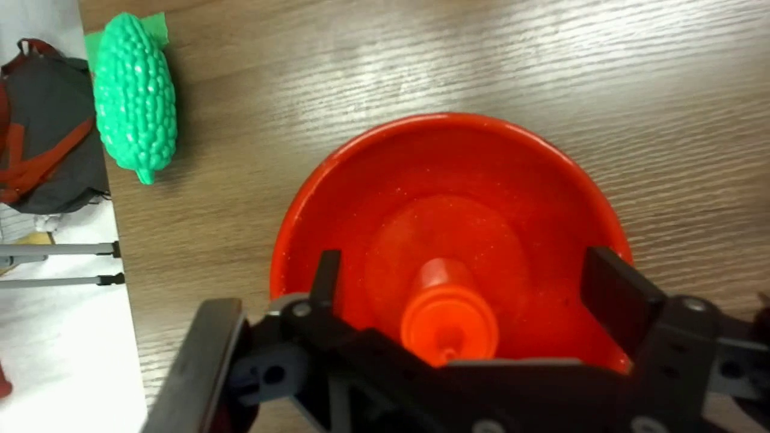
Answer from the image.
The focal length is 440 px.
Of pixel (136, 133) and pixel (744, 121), pixel (136, 133) is higher.
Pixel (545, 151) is 5.3cm above the table.
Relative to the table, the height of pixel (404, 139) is 4.7cm.
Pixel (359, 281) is 0.0cm above the table.
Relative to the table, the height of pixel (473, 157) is 2.9cm.
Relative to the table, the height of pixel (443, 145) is 3.8cm.
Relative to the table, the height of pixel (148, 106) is 3.4cm.
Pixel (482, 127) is 5.3cm above the table.
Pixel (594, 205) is 5.2cm above the table.
